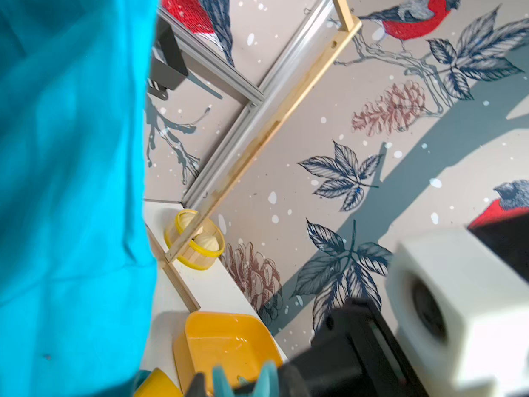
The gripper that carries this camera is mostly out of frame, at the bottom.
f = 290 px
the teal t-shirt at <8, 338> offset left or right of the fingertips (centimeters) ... left: 6.1
